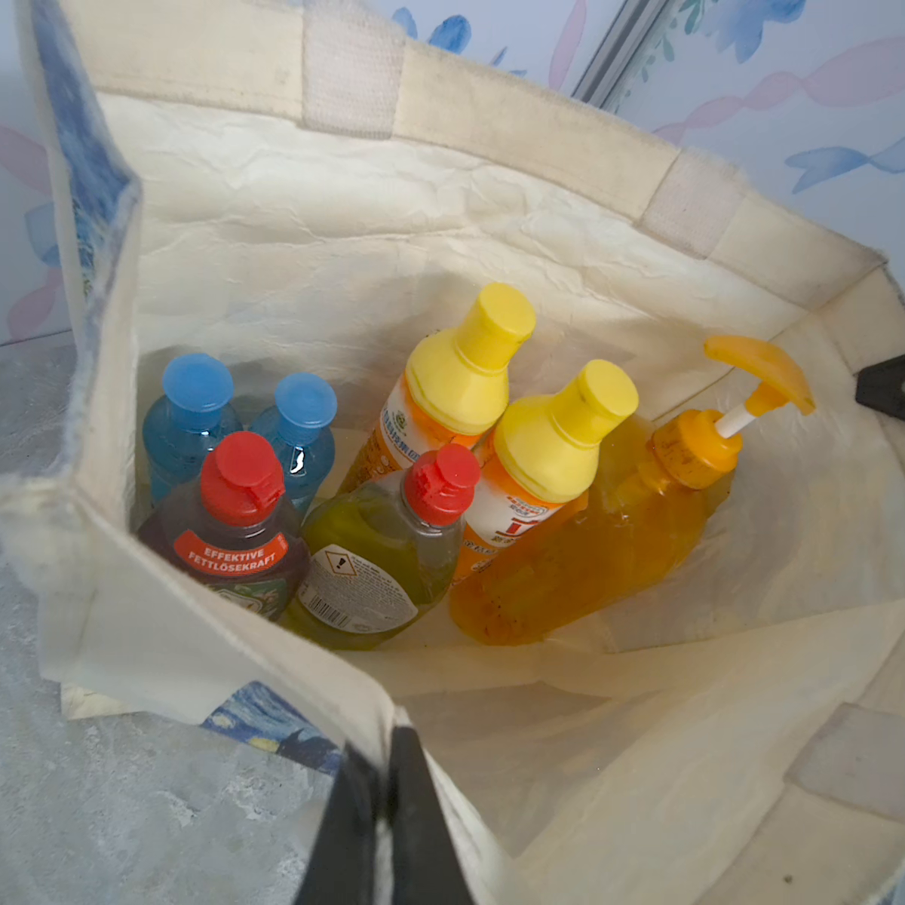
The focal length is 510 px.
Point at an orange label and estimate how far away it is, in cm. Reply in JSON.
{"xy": [216, 560], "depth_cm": 20.9}
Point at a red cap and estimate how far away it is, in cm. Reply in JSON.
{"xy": [240, 479], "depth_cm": 18.0}
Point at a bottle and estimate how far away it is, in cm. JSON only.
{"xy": [583, 563], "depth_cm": 28.7}
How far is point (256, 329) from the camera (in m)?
0.26
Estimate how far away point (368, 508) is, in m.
0.25
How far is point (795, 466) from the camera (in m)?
0.26
